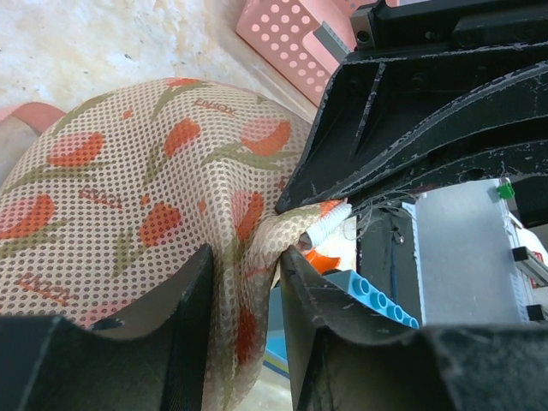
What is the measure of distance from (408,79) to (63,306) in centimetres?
17.3

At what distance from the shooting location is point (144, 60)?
0.31 meters

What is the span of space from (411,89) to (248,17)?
289 millimetres

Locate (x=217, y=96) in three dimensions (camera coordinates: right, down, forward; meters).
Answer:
(-0.030, -0.059, 0.197)

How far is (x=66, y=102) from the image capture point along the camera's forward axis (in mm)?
246

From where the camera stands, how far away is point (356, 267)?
422 mm

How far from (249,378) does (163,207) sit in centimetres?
8.3

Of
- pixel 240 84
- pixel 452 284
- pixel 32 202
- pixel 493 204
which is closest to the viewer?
pixel 32 202

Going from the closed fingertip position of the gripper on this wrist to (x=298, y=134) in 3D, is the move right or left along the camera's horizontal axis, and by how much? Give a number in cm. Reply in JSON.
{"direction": "right", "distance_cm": 2.3}

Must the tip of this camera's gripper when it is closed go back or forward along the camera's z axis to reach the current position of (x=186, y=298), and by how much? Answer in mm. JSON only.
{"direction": "back", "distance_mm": 60}

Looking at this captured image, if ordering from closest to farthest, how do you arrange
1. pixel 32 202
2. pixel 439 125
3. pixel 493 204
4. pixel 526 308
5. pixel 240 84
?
pixel 439 125
pixel 32 202
pixel 240 84
pixel 526 308
pixel 493 204

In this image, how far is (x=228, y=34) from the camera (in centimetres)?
40.1

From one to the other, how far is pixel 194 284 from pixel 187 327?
30 millimetres

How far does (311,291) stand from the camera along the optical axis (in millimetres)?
95

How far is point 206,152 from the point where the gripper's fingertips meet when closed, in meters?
0.05

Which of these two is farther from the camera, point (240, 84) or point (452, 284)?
point (452, 284)

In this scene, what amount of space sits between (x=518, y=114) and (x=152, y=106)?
0.17 metres

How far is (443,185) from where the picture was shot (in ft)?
0.54

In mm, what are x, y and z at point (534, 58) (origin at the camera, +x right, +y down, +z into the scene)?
(89, -50, 132)

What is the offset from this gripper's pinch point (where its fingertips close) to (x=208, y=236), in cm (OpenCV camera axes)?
(-1.7, -0.6, 0.4)

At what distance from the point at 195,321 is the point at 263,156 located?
10.6 cm

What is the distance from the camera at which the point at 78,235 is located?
0.527 ft

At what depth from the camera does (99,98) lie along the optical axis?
0.20m

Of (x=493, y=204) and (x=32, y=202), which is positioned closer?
(x=32, y=202)

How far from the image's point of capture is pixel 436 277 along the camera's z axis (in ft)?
1.75

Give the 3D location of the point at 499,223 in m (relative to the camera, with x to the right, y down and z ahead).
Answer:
(0.486, 0.040, 0.831)

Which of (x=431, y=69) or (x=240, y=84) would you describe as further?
(x=240, y=84)
